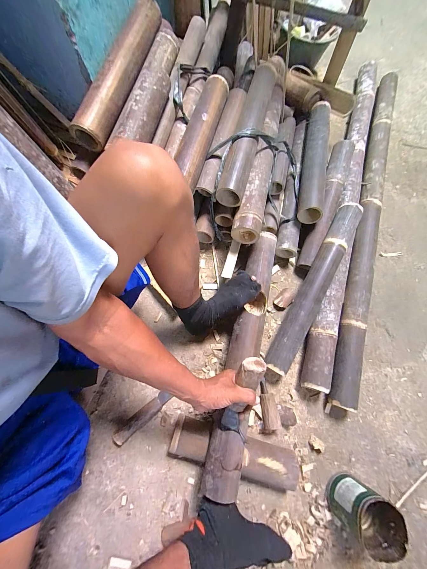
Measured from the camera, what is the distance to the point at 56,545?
1.561ft

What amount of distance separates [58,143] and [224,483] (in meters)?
1.045

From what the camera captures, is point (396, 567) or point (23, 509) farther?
point (396, 567)

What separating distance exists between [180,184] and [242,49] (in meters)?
0.958

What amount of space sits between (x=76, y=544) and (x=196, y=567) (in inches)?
12.21

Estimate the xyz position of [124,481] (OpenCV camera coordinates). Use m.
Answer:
(-0.215, 0.478, 0.523)

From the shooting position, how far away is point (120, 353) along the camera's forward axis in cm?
32.4

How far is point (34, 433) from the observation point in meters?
0.341

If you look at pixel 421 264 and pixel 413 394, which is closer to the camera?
pixel 413 394

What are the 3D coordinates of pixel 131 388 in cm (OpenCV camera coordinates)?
(-22.3, 28.2, 58.8)

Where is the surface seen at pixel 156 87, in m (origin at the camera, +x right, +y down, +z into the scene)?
(-0.150, -0.518, 0.567)

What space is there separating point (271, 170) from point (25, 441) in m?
0.840

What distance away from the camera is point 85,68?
1.895ft

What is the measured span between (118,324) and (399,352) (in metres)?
0.776

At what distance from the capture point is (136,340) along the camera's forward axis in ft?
1.098

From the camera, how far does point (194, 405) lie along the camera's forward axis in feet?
1.347

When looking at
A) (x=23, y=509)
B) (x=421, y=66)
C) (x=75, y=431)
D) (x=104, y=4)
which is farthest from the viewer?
(x=421, y=66)

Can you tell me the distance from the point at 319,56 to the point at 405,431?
1.384 metres

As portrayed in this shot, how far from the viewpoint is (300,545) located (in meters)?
0.487

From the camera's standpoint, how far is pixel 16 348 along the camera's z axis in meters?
0.229

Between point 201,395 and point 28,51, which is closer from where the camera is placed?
point 201,395

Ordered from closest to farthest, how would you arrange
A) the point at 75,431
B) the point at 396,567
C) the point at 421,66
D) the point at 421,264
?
1. the point at 75,431
2. the point at 396,567
3. the point at 421,264
4. the point at 421,66

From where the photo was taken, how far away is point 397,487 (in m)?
0.537
